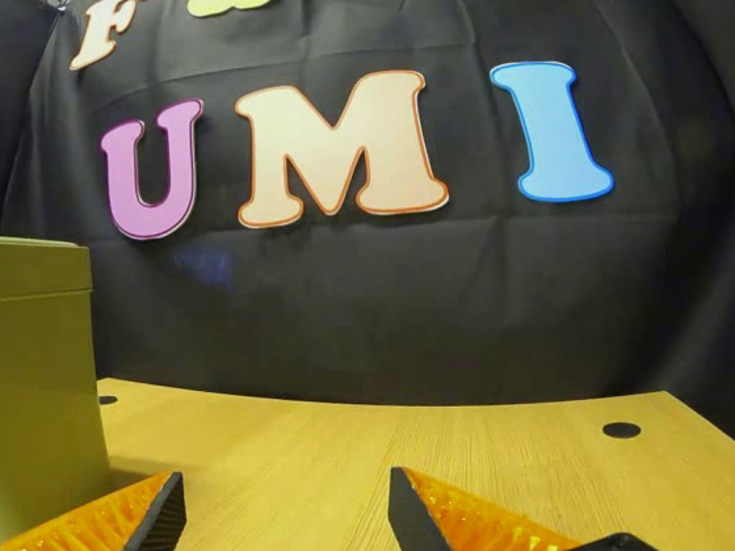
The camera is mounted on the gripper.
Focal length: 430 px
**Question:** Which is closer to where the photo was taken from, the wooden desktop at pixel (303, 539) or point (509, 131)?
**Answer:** That's the wooden desktop at pixel (303, 539).

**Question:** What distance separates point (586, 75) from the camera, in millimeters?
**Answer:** Maybe 620 mm.

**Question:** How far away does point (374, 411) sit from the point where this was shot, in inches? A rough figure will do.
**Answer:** Maybe 26 in.

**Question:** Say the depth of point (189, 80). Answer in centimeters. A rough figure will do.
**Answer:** About 78 cm.

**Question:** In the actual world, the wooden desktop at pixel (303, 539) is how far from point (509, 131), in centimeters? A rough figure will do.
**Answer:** I get 72 cm.

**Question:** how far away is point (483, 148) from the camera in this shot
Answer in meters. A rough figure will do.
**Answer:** The depth is 0.67 m.

